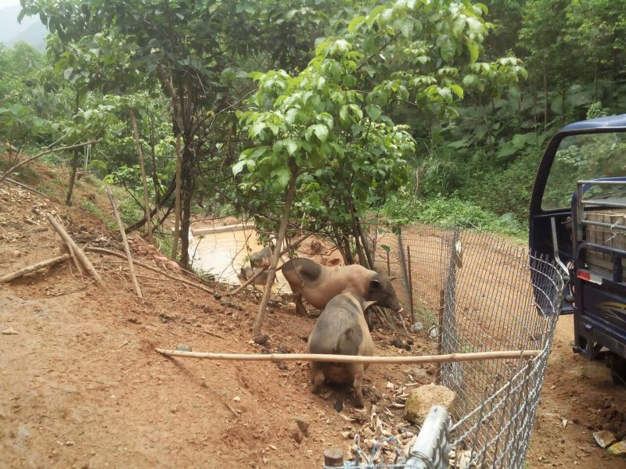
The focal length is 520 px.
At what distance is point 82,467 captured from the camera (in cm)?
282

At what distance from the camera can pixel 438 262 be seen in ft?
26.9

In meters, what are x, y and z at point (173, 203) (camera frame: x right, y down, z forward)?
(-2.20, -0.49, 8.16)

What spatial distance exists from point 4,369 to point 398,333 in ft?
15.7

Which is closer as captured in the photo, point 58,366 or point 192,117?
point 58,366

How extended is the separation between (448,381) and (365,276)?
2.17 metres

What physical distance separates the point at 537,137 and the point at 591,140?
12.1 m

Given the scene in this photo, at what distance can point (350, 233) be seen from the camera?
7457 mm

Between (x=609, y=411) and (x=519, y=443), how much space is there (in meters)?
2.91

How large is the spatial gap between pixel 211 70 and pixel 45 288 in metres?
3.65

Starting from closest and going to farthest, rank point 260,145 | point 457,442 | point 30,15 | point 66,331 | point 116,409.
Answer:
point 457,442 → point 116,409 → point 66,331 → point 260,145 → point 30,15

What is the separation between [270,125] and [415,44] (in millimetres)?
2071

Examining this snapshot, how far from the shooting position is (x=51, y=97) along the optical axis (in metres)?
10.5

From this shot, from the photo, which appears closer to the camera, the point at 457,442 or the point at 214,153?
the point at 457,442

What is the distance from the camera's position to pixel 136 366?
3.66m

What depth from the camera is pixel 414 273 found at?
8680 millimetres

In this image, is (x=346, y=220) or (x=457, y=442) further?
(x=346, y=220)

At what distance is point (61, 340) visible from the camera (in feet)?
12.3

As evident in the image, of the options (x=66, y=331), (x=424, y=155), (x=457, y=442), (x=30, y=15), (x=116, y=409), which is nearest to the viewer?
(x=457, y=442)

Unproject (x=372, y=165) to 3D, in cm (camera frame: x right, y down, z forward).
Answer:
(71, -82, 611)

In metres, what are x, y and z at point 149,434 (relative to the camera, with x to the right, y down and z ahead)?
(-0.98, 1.20, 3.10)

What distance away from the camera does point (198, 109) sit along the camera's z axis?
705 centimetres

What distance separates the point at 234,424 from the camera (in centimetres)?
344
